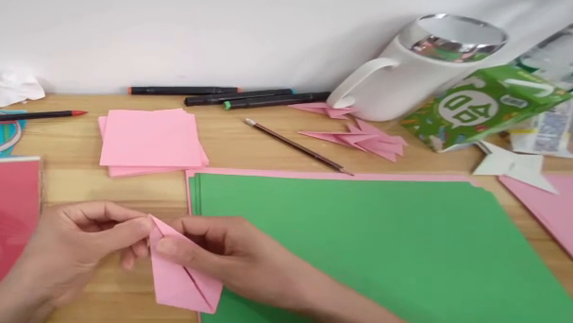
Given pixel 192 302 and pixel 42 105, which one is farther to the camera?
pixel 42 105

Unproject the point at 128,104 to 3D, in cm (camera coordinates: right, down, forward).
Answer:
(-18.8, -9.8, 34.7)

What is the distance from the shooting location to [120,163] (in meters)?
0.28

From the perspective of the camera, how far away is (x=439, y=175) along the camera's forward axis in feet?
1.46

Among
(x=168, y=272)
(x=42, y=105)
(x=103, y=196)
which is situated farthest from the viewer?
(x=42, y=105)

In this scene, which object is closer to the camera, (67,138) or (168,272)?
(168,272)

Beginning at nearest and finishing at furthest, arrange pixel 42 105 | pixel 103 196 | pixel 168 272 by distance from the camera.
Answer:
pixel 168 272 < pixel 103 196 < pixel 42 105

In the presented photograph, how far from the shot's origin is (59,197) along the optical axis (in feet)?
0.80

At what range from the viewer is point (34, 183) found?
230 millimetres

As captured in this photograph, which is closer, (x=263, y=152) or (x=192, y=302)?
(x=192, y=302)

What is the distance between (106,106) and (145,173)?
0.465 ft

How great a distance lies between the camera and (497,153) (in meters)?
0.49

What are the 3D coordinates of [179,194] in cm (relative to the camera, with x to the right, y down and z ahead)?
(-10.2, 4.7, 30.2)

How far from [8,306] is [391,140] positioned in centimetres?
42.2

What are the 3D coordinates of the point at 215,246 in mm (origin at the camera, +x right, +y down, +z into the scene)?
(-47, 83, 223)

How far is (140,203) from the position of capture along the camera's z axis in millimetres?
279

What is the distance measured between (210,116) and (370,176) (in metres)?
0.20

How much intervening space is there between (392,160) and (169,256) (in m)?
0.31

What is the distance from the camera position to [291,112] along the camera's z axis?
1.424 ft

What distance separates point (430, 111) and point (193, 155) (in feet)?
0.92

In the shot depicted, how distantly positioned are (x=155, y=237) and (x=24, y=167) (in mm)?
177

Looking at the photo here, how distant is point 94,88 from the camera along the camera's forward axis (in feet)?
1.12

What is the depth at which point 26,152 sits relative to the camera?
0.844 ft
